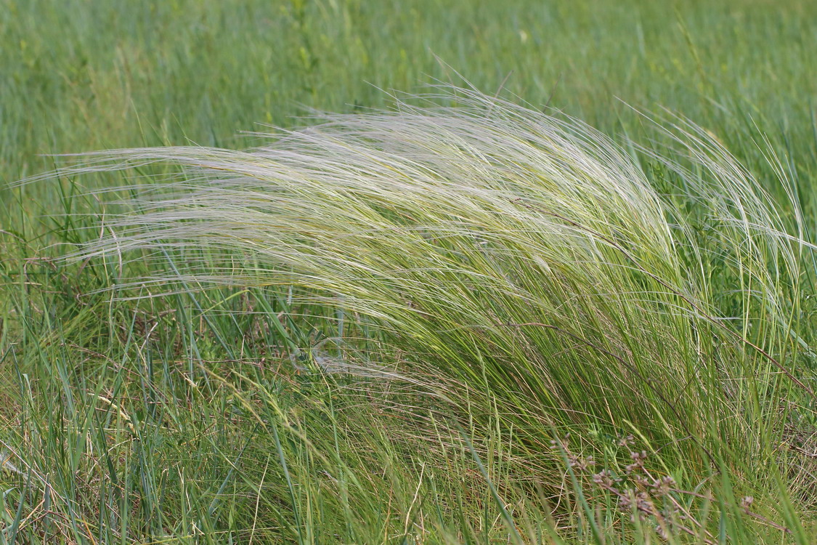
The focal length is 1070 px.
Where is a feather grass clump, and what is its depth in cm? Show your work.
Position in the image: (505, 261)
Edge pixels: (83, 164), (791, 330)
Size in pixels = sqrt((791 - 83)**2 + (330 - 164)**2) = 727 px
Real size ~ 85.0 cm
Distance from the camera = focal length * real size / size in pixels = 1070 * 85.0 / 727 = 125.1 cm
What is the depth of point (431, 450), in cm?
123.1
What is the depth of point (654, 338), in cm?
122.0
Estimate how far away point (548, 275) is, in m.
1.23
